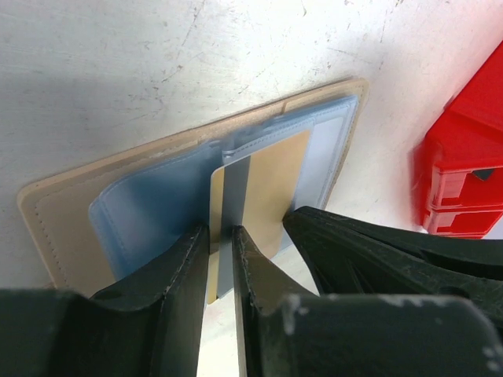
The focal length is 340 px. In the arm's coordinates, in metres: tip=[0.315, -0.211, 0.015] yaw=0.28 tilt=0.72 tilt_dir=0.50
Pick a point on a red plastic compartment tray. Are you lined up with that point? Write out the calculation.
Red plastic compartment tray: pixel (497, 133)
Going straight down, the gripper lands at: (215, 228)
Error right in the picture ≈ 0.257 m
Error up in the picture ≈ -0.035 m (measured parallel to the ground, though from here the point appears above the landing spot)
Picture right, in the arm's axes = (cos(yaw), sin(yaw)) = (cos(0.28), sin(0.28)) = (0.961, 0.276)
Picture up, in the arm's axes = (-sin(yaw), cos(yaw)) = (-0.276, 0.961)
Move = error right · picture right + error up · picture up = 0.257 · (0.961, 0.276) + (-0.035) · (-0.276, 0.961) = (0.257, 0.037) m
New position = tip + move = (0.315, -0.211) + (0.257, 0.037) = (0.572, -0.174) m
Length of the move = √(0.257² + 0.037²) = 0.260 m
Lined up (within 0.02 m)? 0.260 ≥ 0.02, so no
